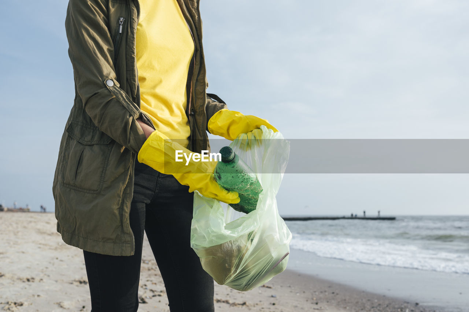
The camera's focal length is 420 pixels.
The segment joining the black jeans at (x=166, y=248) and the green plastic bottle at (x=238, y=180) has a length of 302 mm.
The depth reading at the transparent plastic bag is 1061 mm.
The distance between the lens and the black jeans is 1171 mm.
